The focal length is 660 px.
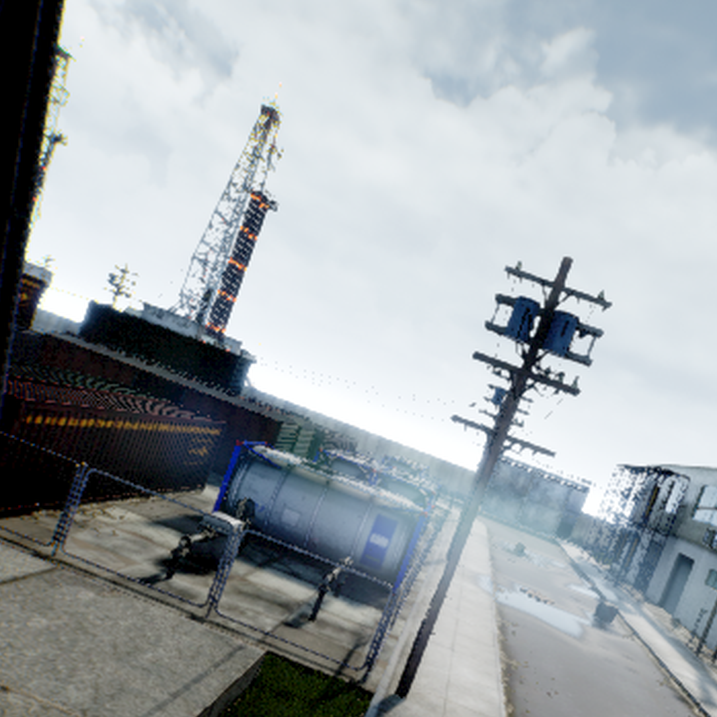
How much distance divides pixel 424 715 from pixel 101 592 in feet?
22.4

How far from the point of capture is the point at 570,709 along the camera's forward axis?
16.1 m

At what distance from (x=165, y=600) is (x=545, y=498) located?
57.5 metres

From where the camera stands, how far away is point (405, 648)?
53.4 feet

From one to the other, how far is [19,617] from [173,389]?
3109cm

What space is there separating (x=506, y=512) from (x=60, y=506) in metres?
54.7

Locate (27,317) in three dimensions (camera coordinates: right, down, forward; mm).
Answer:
(-19297, -1905, 42410)

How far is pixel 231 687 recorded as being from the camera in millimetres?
10437

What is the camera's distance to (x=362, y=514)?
21637 millimetres

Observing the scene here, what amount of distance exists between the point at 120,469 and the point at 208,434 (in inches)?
227

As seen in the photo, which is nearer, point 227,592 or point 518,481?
point 227,592

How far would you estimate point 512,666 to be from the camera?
59.5ft

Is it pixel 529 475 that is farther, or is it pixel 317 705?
pixel 529 475

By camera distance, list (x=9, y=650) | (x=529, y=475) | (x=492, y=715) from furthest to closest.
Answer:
(x=529, y=475)
(x=492, y=715)
(x=9, y=650)

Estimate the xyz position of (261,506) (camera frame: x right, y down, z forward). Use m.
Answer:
(-3.19, 5.14, 22.22)

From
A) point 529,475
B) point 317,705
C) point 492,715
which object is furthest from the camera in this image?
point 529,475

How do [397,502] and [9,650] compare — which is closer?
[9,650]

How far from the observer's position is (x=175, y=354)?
169 ft

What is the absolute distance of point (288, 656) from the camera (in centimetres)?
1344

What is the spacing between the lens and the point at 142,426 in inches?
848

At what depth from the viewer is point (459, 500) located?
221 ft

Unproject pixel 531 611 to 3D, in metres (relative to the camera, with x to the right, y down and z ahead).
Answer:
(7.58, 11.09, 26.71)

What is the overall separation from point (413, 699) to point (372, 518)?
8.63 metres
